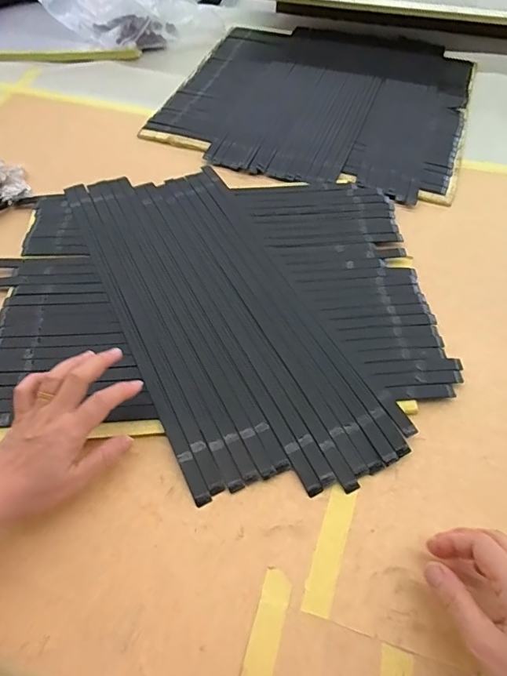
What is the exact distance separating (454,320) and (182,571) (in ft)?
1.322

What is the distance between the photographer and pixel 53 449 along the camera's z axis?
1.227 feet

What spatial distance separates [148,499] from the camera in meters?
0.416

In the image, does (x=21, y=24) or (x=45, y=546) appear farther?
(x=21, y=24)

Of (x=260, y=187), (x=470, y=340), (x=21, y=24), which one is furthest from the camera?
(x=21, y=24)

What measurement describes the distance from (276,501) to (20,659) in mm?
235

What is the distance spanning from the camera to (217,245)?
593mm

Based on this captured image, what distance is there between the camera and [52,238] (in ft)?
2.003

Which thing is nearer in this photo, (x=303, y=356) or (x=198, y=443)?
(x=198, y=443)

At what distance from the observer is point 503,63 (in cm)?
87.6

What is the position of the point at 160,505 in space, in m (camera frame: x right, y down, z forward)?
(-0.087, 0.157, 0.413)

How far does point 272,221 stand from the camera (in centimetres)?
61.9

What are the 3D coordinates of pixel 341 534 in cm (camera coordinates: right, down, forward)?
(7.9, 17.7, 39.7)

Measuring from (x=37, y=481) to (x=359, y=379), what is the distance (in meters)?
0.321

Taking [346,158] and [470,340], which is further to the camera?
[346,158]

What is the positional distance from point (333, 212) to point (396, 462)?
1.188 feet

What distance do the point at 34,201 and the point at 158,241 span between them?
0.215 metres

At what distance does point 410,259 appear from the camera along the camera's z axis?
0.582 meters

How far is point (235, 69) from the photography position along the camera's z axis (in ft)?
2.885

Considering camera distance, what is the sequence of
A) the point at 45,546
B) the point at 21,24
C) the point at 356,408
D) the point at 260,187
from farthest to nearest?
the point at 21,24, the point at 260,187, the point at 356,408, the point at 45,546

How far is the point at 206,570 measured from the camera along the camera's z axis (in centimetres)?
37.9

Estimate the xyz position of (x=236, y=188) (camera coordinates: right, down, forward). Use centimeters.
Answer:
(-2.6, -22.8, 67.3)

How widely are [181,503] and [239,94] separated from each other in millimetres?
733
